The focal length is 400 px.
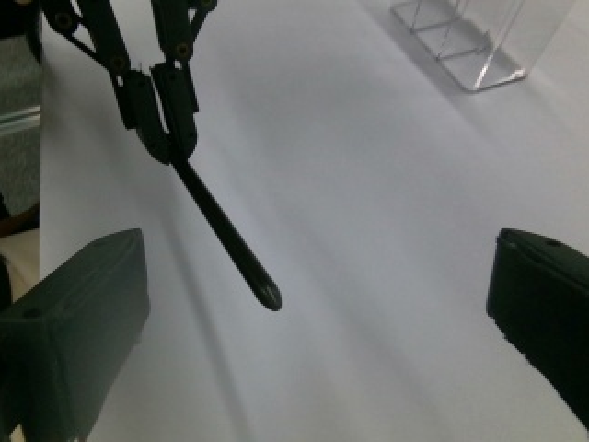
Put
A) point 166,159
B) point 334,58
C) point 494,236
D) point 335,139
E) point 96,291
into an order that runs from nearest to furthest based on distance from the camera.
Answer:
point 96,291 → point 166,159 → point 494,236 → point 335,139 → point 334,58

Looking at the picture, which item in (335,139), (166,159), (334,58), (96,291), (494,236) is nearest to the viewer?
(96,291)

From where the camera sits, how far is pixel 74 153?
0.903 feet

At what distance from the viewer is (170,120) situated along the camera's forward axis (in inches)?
6.91

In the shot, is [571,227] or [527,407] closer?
[527,407]

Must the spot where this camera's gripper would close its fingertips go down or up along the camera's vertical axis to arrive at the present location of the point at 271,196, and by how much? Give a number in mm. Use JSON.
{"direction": "up", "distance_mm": 22}

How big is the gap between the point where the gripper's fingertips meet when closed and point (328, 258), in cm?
12.2

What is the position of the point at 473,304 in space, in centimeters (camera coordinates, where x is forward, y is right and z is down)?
(21.8, 9.7, 4.5)

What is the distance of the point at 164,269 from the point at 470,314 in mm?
170

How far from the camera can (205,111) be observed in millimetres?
296

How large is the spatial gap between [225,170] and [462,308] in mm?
166

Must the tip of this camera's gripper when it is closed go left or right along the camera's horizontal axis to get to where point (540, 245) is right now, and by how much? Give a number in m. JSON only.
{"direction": "right", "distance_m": 0.046}

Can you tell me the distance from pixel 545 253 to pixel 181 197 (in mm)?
213

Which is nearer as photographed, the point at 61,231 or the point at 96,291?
the point at 96,291

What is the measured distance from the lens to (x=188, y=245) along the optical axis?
0.236m

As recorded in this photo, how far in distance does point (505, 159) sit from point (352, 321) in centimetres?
15.8

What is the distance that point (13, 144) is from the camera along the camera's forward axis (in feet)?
3.832

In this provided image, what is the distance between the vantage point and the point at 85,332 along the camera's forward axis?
67 mm

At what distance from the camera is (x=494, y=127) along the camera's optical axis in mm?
288

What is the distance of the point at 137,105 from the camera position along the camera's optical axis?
6.43 inches

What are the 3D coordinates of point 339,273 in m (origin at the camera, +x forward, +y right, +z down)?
(0.228, 0.025, 0.030)

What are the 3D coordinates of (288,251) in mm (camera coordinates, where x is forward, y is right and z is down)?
(235, -4, 18)

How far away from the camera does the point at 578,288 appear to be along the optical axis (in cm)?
7.1

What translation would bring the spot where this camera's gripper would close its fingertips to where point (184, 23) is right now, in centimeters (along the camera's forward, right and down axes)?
(4.9, -5.0, -8.8)

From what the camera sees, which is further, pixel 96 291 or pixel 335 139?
pixel 335 139

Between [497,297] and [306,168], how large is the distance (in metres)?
0.185

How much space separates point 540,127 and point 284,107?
0.184m
